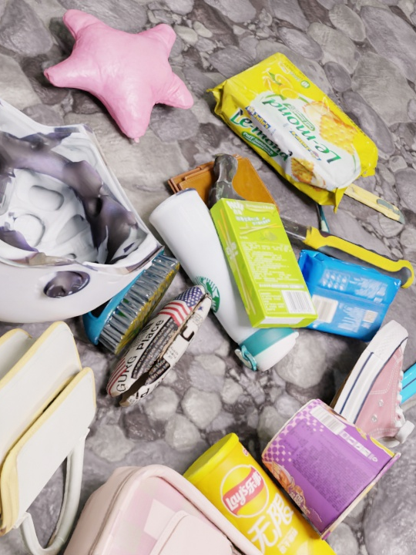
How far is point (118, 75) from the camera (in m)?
0.859
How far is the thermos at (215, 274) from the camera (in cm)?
82.3
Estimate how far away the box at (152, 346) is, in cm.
74.5
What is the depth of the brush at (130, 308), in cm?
75.7
